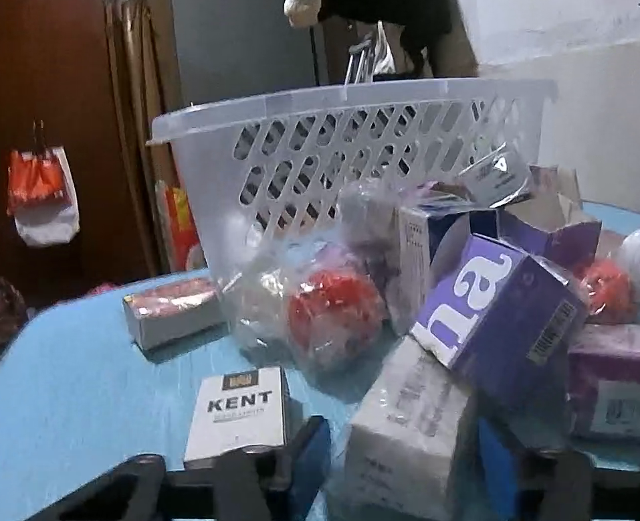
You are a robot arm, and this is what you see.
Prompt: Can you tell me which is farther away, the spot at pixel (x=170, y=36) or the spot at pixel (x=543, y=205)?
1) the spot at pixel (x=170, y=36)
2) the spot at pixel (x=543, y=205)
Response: 1)

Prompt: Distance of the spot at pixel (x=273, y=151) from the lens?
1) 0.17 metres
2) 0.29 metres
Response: 2)

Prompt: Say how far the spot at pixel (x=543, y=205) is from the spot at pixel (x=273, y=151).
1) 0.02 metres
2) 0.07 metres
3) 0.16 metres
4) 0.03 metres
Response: 3)

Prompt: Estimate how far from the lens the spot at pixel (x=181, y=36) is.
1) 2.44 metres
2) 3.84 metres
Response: 1)

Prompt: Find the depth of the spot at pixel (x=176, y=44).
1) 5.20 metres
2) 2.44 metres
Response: 2)

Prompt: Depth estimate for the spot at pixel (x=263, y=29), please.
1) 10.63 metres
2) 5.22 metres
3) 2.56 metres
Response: 3)

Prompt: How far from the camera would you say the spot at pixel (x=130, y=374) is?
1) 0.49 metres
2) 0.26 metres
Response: 2)

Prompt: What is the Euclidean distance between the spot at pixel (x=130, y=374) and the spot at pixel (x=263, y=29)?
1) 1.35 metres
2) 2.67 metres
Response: 2)

